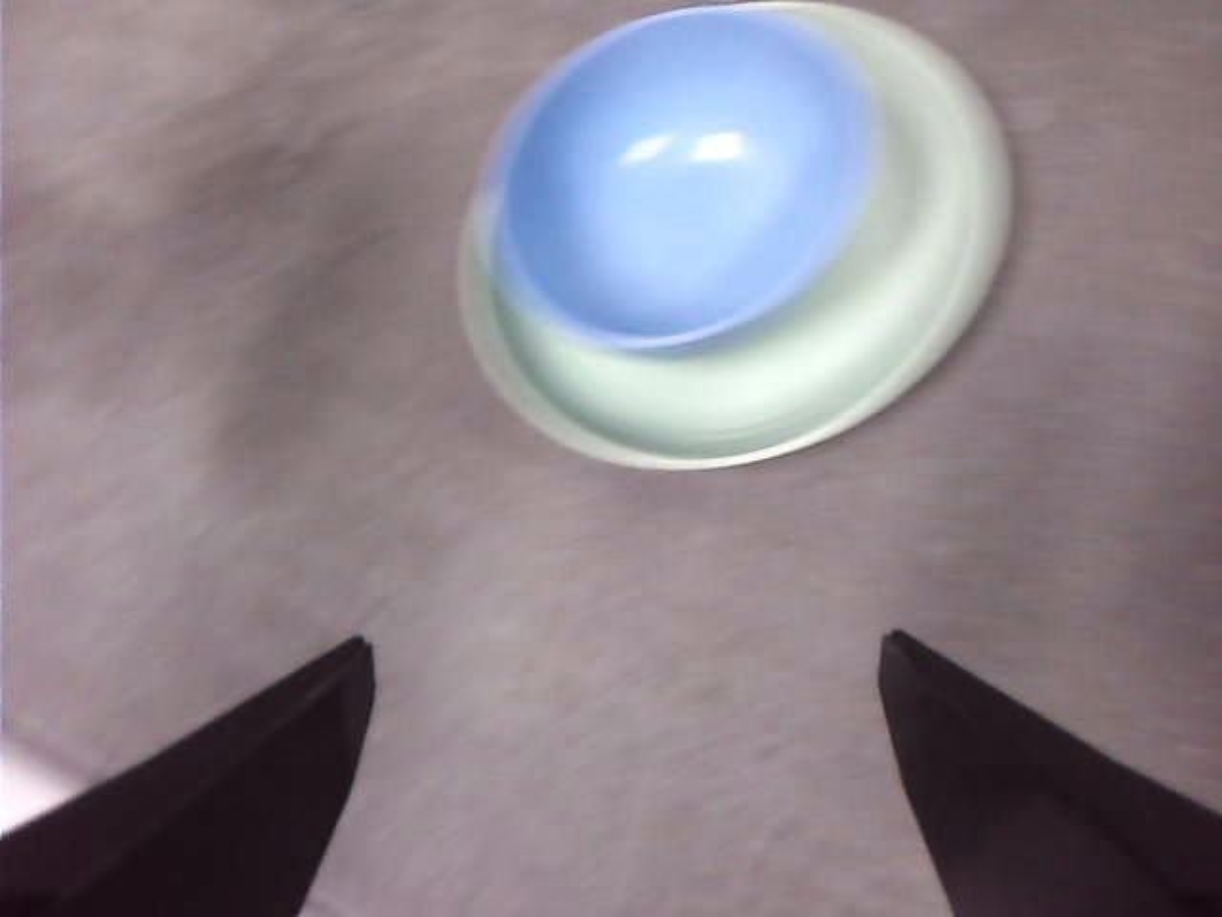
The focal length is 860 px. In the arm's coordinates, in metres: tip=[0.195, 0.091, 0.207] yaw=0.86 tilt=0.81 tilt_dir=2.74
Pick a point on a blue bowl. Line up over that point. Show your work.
Blue bowl: pixel (676, 180)
Where the gripper would land: (795, 748)
Error right in the image ≈ -0.034 m
Error up in the image ≈ 0.234 m
Image right, in the arm's axes = (cos(yaw), sin(yaw)) = (cos(0.86), sin(0.86)) = (0.652, 0.758)
Image up, in the arm's axes = (-sin(yaw), cos(yaw)) = (-0.758, 0.652)
Move = error right × image right + error up × image up = -0.034 × (0.652, 0.758) + 0.234 × (-0.758, 0.652) = (-0.200, 0.127) m
New position = tip + move = (0.195, 0.091) + (-0.200, 0.127) = (-0.005, 0.218) m
Distance to move = √((-0.200)² + 0.127²) = 0.237 m
Lined up before moving (within 0.02 m)? 0.237 ≥ 0.02, so no
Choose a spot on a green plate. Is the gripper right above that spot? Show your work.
Green plate: pixel (778, 386)
Where the gripper would land: (795, 748)
Error right in the image ≈ 0.003 m
Error up in the image ≈ 0.133 m
Image right, in the arm's axes = (cos(yaw), sin(yaw)) = (cos(0.86), sin(0.86)) = (0.652, 0.758)
Image up, in the arm's axes = (-sin(yaw), cos(yaw)) = (-0.758, 0.652)
Move = error right × image right + error up × image up = 0.003 × (0.652, 0.758) + 0.133 × (-0.758, 0.652) = (-0.099, 0.089) m
New position = tip + move = (0.195, 0.091) + (-0.099, 0.089) = (0.096, 0.180) m
Distance to move = √((-0.099)² + 0.089²) = 0.133 m
Lined up (within 0.02 m)? 0.133 ≥ 0.02, so no
